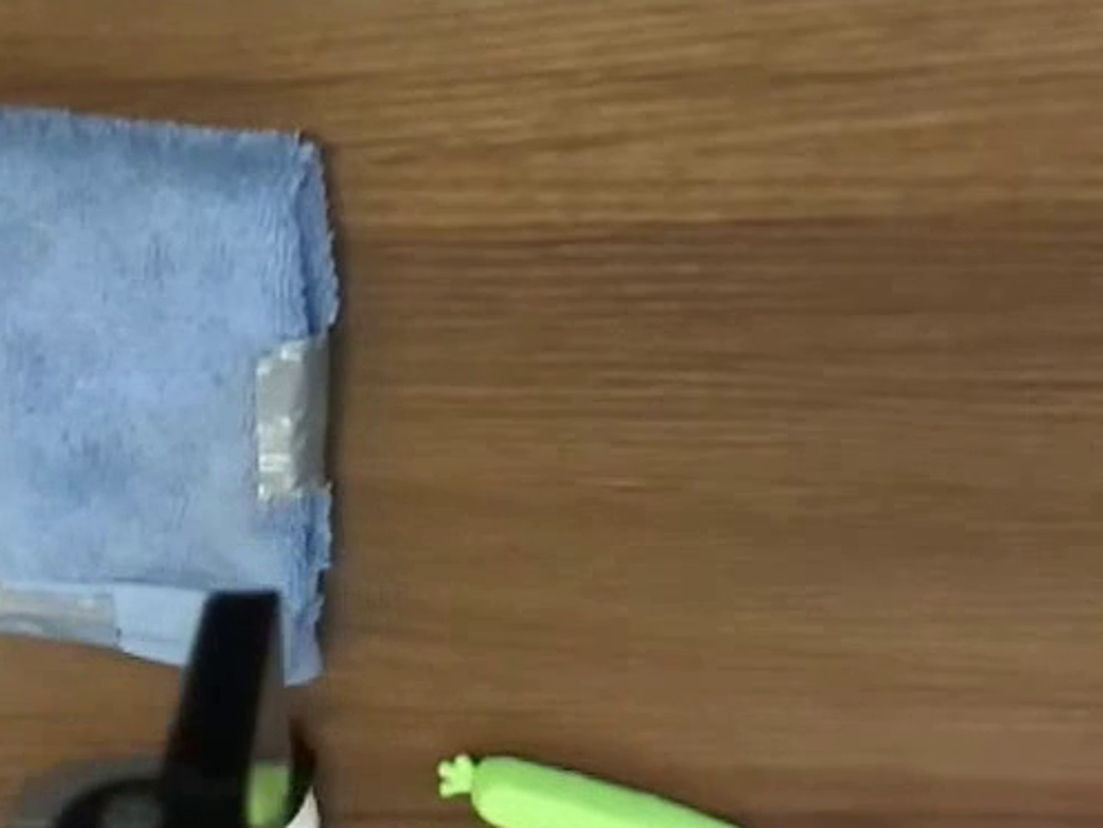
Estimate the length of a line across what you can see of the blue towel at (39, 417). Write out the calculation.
Real size ~ 16.1 cm
Edges: (21, 629), (67, 114)
Apparent size = sqrt((67 - 21)**2 + (629 - 114)**2) = 517 px
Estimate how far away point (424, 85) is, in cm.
44.0
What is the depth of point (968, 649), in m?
0.454
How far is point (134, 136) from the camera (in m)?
0.446
